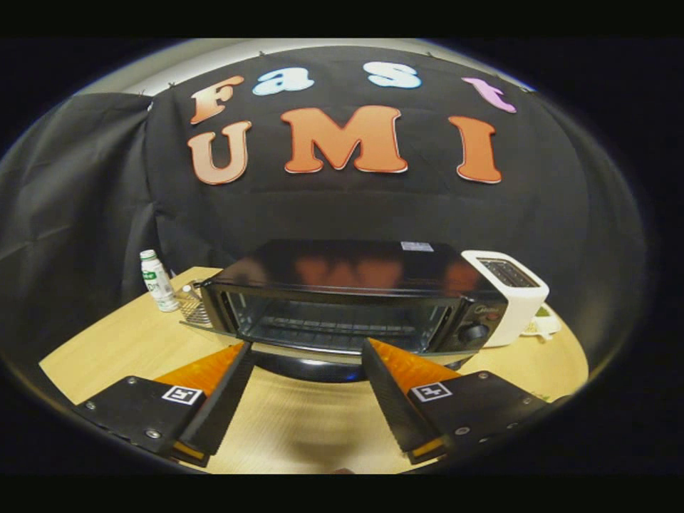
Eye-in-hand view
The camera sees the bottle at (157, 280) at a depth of 45.0 cm.
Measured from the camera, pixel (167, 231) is 90.8 cm away.
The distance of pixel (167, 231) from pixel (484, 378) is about 125.5 cm.
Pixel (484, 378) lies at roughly 7.8 cm from the camera.
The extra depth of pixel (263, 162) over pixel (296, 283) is 44.4 cm.
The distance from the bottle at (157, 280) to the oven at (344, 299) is 51.0 cm.
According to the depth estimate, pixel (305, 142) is 66.3 cm from the camera.
